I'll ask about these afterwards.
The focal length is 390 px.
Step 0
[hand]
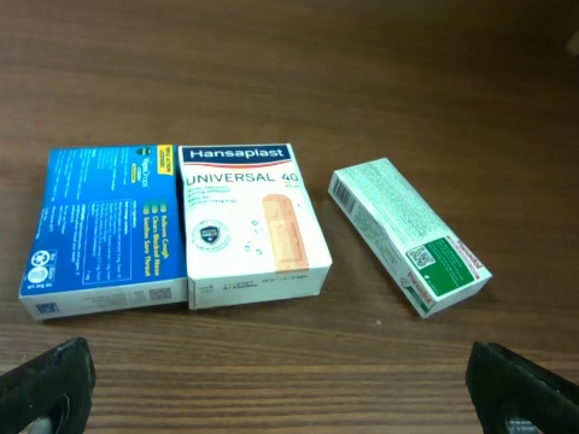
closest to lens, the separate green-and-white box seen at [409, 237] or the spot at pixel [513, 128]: the separate green-and-white box seen at [409, 237]
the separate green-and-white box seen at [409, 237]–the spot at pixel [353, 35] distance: 0.368 metres
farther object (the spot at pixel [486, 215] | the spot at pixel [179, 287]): the spot at pixel [486, 215]
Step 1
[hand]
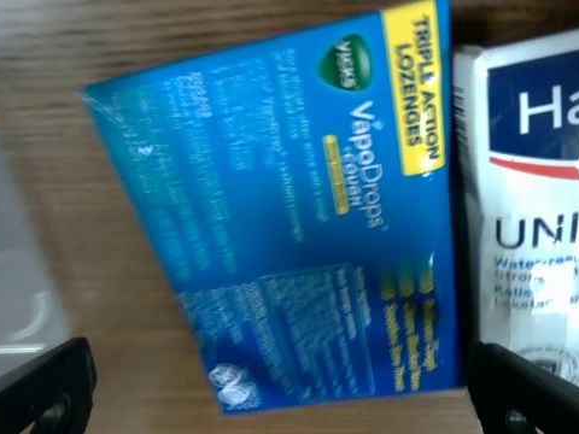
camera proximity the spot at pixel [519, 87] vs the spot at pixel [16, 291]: the spot at pixel [519, 87]
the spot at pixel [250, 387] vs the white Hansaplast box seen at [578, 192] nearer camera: the white Hansaplast box seen at [578, 192]
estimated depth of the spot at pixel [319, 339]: 0.114 metres
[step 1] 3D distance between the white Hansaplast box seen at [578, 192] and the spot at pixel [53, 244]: 0.160 metres
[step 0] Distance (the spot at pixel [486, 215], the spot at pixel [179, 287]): 0.261 metres
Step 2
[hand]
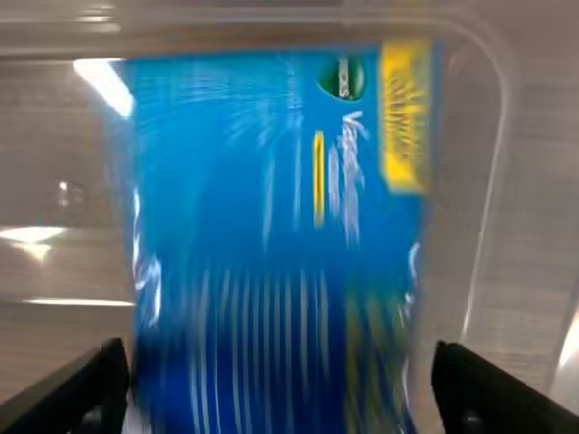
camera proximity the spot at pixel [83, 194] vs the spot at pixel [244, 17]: the spot at pixel [244, 17]
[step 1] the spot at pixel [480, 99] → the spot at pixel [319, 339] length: 0.075 metres
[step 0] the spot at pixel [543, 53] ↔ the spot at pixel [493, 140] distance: 0.311 metres
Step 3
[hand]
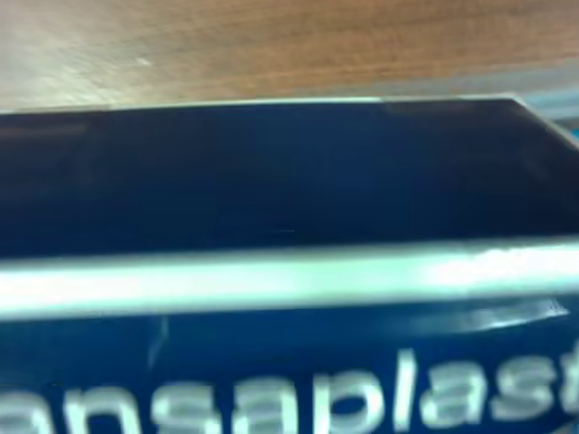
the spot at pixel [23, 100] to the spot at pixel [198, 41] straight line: 0.083 metres
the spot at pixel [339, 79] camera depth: 0.158 metres
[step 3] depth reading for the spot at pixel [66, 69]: 0.168 metres
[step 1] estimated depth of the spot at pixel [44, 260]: 0.145 metres
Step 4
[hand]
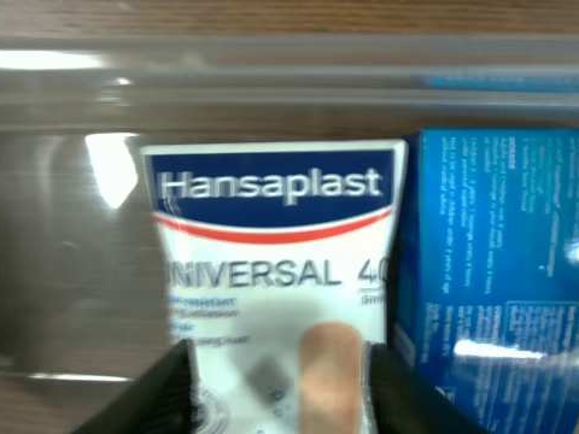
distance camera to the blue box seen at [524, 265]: 0.120 metres
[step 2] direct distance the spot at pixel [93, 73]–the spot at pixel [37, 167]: 0.050 metres
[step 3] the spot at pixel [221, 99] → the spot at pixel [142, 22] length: 0.046 metres
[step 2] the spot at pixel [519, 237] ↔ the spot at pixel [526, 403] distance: 0.120 metres
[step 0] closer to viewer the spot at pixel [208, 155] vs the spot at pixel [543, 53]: the spot at pixel [208, 155]
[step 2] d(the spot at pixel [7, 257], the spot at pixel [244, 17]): 0.157 metres
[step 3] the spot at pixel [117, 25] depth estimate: 0.163 metres
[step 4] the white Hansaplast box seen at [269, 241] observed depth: 0.120 metres
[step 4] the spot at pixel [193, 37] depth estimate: 0.151 metres
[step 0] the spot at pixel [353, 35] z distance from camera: 0.522 metres
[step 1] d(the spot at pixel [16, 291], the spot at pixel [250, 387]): 0.101 metres
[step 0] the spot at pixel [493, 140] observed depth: 0.412 metres
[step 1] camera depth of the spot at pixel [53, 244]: 0.142 metres
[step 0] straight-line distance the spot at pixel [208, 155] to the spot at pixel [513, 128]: 0.355 metres
